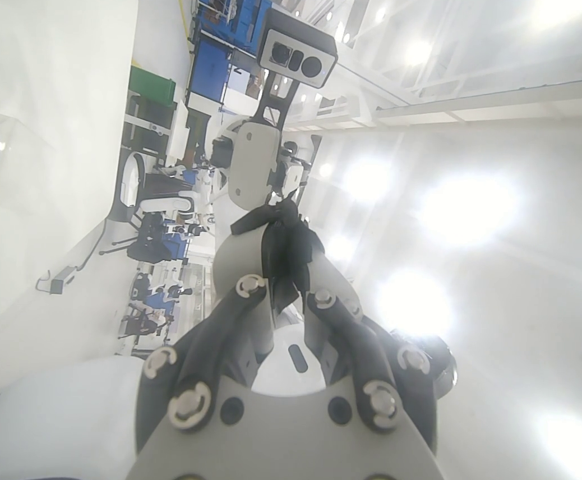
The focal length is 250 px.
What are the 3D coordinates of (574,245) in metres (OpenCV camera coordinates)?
(5.068, 0.094, 4.429)

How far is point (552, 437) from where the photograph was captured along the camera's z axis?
180.76 inches

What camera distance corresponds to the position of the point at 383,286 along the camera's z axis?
288.61 inches

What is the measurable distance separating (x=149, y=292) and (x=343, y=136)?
761.6 centimetres

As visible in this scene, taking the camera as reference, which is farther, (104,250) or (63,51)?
(104,250)

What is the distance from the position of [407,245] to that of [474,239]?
1575 mm

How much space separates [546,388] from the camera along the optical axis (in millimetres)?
4705

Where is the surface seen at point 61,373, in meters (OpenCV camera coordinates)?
(-0.387, 0.224, 0.433)

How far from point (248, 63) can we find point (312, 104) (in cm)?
257.3

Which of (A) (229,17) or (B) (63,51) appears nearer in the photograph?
(B) (63,51)

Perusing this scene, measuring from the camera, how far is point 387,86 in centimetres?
720.6

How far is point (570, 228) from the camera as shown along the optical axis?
14.734 feet

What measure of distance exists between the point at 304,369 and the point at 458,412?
25.635 feet

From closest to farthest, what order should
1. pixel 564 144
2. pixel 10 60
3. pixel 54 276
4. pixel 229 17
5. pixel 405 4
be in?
pixel 10 60 < pixel 54 276 < pixel 564 144 < pixel 229 17 < pixel 405 4

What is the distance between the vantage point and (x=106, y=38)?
491 millimetres

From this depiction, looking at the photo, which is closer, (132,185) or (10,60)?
(10,60)

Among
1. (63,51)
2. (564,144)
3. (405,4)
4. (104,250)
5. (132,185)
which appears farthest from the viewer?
(405,4)

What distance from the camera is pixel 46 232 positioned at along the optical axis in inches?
18.19

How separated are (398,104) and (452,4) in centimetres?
240.3

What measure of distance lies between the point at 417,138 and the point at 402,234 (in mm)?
2836

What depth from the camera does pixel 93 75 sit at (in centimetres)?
48.1

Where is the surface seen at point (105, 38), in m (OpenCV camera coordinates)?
(-0.369, -0.401, 0.486)

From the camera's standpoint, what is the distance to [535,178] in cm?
498.7
